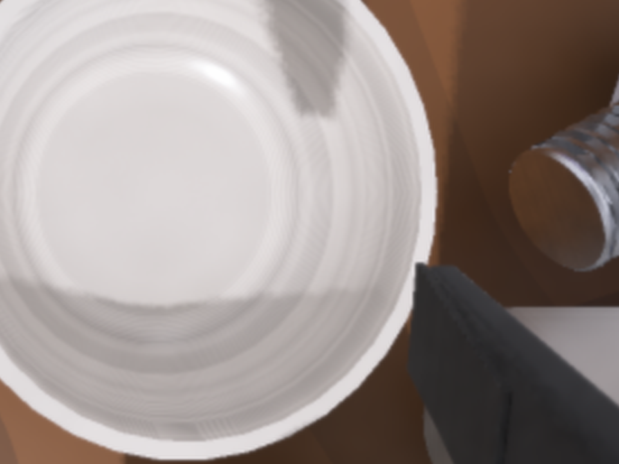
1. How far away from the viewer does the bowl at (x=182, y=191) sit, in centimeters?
Roughly 18.6 centimeters from the viewpoint.
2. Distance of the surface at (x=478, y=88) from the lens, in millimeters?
Looks like 219 millimeters.
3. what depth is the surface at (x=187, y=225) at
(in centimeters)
It's about 18.7 centimeters away.
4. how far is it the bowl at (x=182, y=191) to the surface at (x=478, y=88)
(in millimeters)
Just about 72 millimeters.
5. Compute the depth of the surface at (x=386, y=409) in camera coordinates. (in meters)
The surface at (x=386, y=409) sits about 0.211 meters away.
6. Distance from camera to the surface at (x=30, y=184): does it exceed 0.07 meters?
Yep
